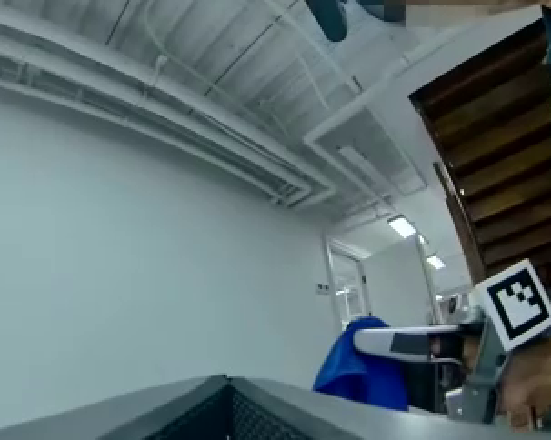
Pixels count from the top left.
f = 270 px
Prompt: Say the depth of the spot at pixel (19,279).
Response: 0.84 meters

Prompt: Need depth of the spot at pixel (284,339) from the camera.
Response: 1.98 meters

Prompt: Tell me the distance between the spot at pixel (319,255) and the spot at pixel (460,126).
Response: 1.72 meters

Prompt: The spot at pixel (319,255) is how far from the camera?
Response: 2.84 meters

Prompt: The spot at pixel (460,126) or the spot at pixel (148,24): which one is farther away from the camera?
Response: the spot at pixel (460,126)

